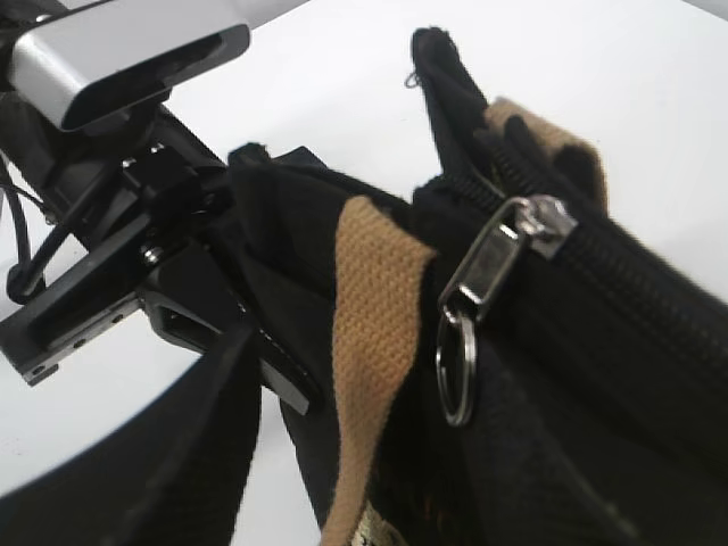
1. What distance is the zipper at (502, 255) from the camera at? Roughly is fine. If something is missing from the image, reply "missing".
about 0.11 m
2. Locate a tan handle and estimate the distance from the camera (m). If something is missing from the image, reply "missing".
(371, 331), 0.13 m
